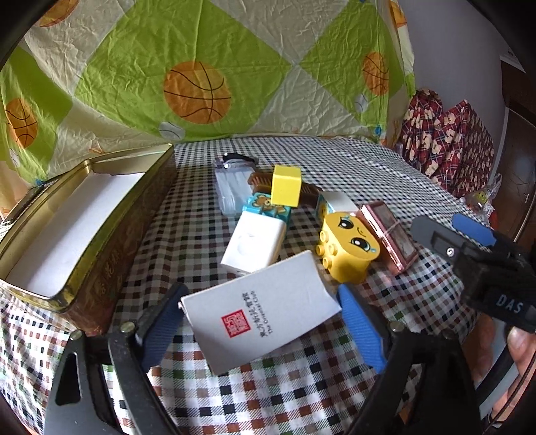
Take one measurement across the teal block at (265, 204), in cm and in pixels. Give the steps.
Real size ≈ 4.2 cm
Edges: (248, 199), (291, 213)
Size in the image = sqrt((291 - 248)^2 + (213 - 199)^2) = 45 px
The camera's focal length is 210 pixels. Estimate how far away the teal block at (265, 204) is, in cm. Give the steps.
Depth = focal length * real size / size in the image = 210 * 4.2 / 45 = 19.6 cm
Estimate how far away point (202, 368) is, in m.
0.098
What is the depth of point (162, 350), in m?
0.073
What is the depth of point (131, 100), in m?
0.318
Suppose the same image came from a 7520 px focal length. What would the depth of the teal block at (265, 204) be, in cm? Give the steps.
Depth = focal length * real size / size in the image = 7520 * 4.2 / 45 = 701.9 cm
